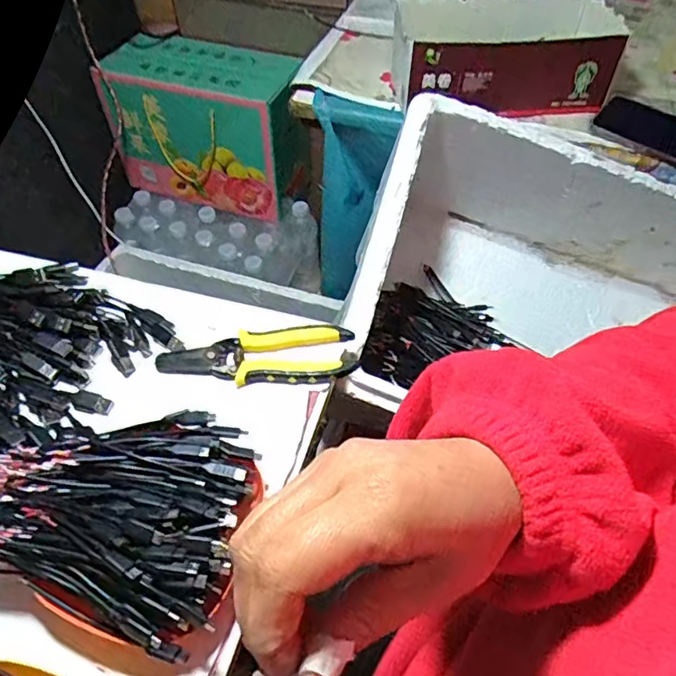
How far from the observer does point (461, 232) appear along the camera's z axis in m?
0.787

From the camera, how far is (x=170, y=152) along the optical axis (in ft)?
3.219

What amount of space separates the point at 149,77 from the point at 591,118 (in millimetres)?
668

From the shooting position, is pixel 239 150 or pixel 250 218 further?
pixel 250 218

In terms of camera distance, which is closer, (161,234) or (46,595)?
(46,595)

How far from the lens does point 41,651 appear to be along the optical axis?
353 millimetres

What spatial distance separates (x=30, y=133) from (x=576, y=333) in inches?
32.83

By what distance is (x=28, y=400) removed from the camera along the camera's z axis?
45.6cm

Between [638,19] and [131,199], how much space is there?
0.924 metres

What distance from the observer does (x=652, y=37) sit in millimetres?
828

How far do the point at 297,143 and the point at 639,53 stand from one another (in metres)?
0.543

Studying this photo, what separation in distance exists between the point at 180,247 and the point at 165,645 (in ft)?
2.605

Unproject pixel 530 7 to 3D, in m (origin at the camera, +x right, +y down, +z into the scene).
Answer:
(0.242, -0.414, 0.700)

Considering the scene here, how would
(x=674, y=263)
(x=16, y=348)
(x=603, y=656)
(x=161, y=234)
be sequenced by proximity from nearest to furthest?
(x=603, y=656) → (x=16, y=348) → (x=674, y=263) → (x=161, y=234)

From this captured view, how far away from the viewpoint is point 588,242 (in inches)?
29.26

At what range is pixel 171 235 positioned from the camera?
103.1 centimetres

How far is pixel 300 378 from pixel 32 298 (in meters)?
0.245

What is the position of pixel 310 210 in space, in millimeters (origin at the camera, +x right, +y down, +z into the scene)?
(-53, -246, 1074)

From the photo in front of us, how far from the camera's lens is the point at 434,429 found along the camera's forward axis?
0.261 metres

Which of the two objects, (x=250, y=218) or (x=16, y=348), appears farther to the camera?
(x=250, y=218)

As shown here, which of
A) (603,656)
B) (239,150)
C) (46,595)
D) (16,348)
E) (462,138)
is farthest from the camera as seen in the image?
(239,150)

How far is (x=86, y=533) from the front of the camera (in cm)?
33.8

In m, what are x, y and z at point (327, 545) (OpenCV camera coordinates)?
(-0.003, 0.065, 0.174)
